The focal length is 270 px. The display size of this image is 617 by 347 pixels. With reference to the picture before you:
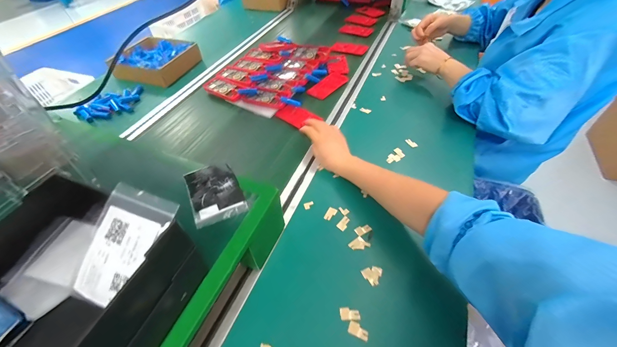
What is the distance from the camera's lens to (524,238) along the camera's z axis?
0.264 meters

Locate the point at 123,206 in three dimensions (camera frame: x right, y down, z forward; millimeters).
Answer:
(-172, 30, 251)

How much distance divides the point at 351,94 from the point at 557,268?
23.09 inches

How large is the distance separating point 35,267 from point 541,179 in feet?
7.648

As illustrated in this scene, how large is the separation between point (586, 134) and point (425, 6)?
3.791 feet

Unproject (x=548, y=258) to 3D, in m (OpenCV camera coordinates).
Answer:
(0.211, 0.074, 0.236)

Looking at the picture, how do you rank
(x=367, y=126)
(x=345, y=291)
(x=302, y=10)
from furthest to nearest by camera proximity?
(x=302, y=10)
(x=367, y=126)
(x=345, y=291)

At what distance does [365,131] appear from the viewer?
27.41 inches

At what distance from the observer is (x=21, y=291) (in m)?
0.246

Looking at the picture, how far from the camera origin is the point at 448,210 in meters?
0.343

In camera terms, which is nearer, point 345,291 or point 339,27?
point 345,291

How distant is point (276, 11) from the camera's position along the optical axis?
1.151 metres

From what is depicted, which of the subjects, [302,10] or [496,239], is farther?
[302,10]

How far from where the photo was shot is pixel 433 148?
658 mm

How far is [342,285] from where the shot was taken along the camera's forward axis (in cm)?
46.2

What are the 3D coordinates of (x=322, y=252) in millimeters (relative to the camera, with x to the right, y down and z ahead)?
(26, 141, 481)

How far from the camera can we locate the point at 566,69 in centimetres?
52.2

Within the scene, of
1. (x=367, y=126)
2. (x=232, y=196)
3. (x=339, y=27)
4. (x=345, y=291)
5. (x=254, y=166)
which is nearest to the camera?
(x=232, y=196)

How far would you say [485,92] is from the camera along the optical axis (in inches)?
23.28

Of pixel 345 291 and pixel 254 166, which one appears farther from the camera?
pixel 254 166

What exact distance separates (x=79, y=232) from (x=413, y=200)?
416mm

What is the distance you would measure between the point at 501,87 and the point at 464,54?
0.442m

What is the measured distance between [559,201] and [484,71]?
1754 millimetres
